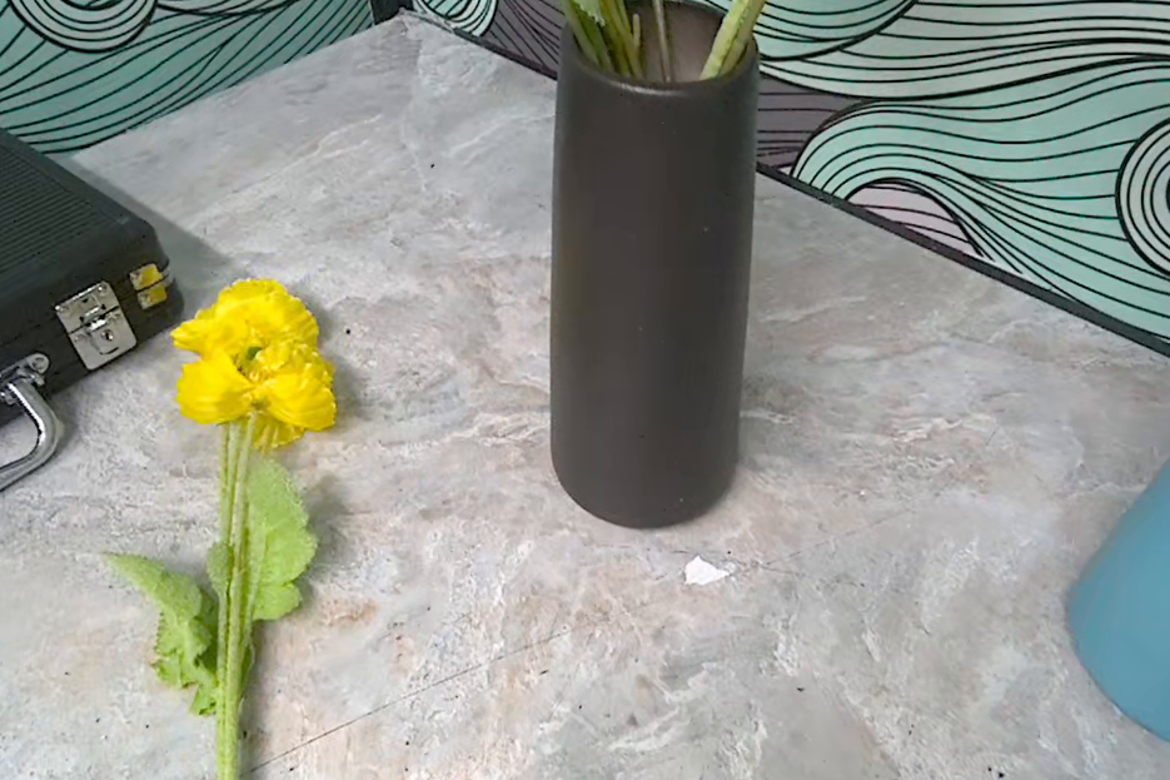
From the image, the width of the black vase is estimated at 3 inches.
The camera is separated from the tall yellow flower spray seen at 253,388 by 17 inches.
In the real scene, the tall yellow flower spray seen at 253,388 and the black vase seen at 653,143 are separated by 10 inches, point to point.
